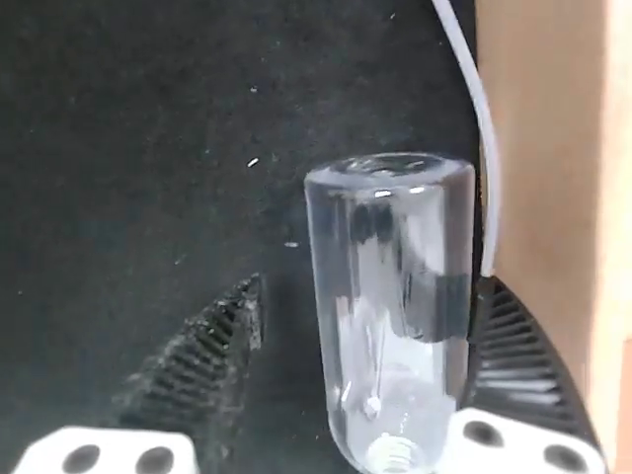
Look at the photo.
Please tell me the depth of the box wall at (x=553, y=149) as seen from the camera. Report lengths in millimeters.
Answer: Close to 101 mm.
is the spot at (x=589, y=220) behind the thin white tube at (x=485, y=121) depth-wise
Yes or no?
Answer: No
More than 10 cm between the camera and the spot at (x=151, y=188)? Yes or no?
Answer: Yes
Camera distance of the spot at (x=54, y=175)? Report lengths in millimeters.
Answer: The camera is 129 mm from the spot at (x=54, y=175).
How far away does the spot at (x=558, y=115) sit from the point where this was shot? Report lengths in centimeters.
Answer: 9.6 cm or so.
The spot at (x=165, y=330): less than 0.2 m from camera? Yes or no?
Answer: Yes
